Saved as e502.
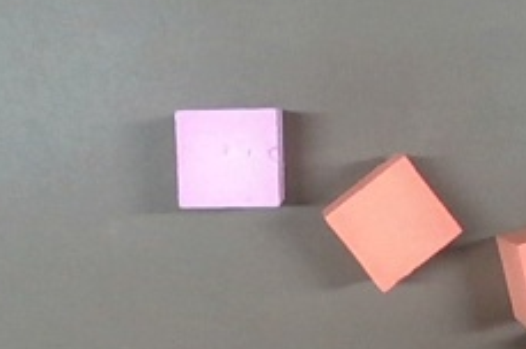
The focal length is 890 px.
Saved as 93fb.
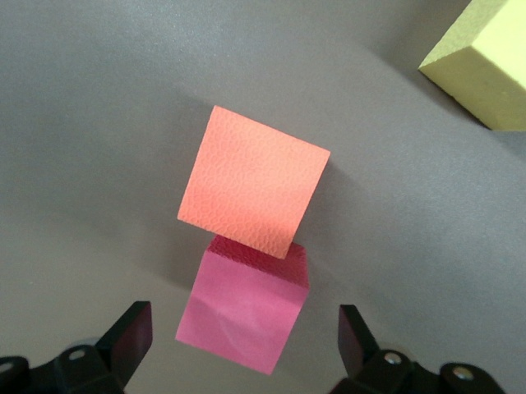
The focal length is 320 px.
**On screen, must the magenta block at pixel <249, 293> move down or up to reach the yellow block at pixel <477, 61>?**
Up

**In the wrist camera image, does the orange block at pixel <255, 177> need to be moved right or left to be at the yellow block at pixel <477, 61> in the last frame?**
Right

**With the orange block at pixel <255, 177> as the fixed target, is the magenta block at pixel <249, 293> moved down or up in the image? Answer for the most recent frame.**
Up

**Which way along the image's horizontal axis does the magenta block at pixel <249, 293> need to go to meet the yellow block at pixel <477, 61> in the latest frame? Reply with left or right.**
Right

